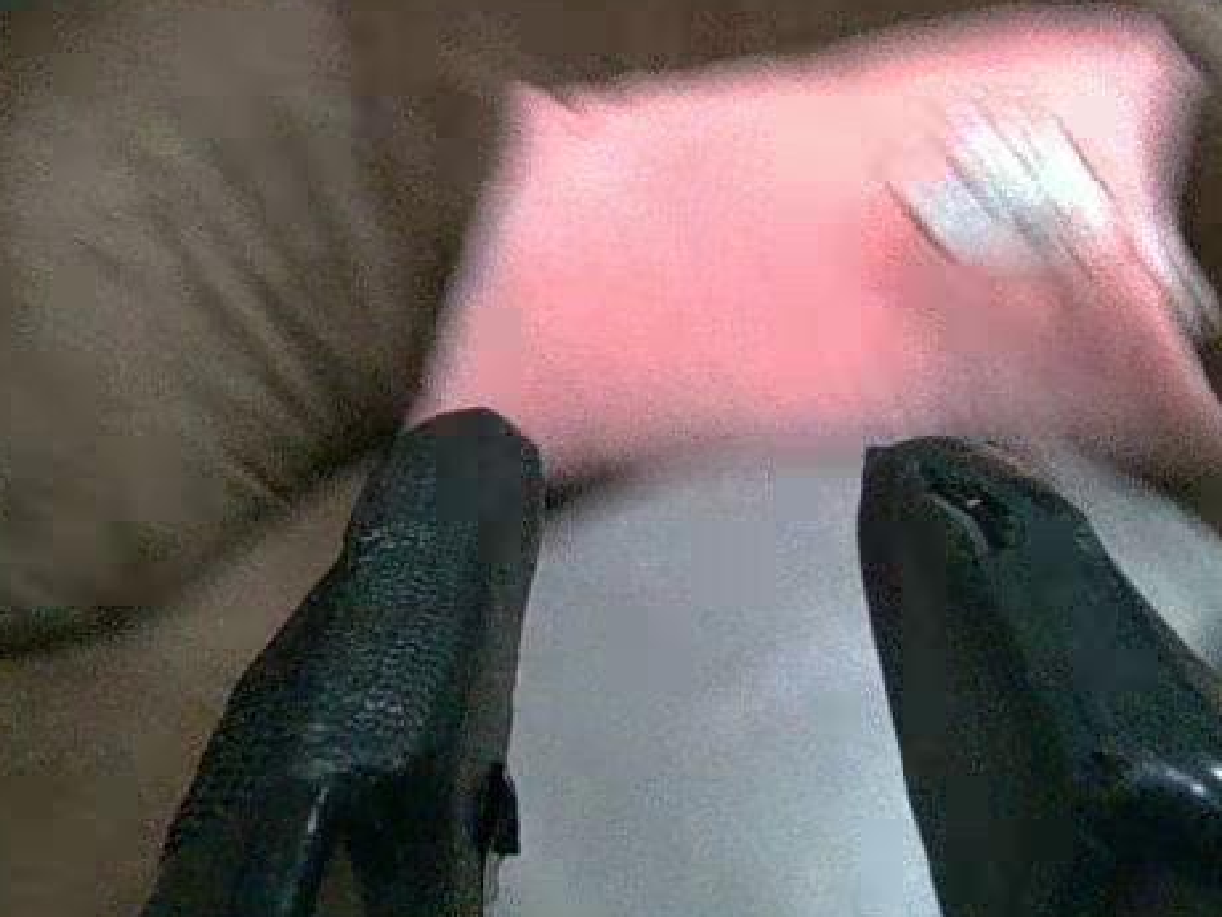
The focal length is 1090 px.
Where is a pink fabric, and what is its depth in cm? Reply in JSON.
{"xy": [697, 267], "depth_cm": 54.5}
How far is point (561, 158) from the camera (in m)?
0.592
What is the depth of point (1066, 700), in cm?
6.3
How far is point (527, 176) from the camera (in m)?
0.595
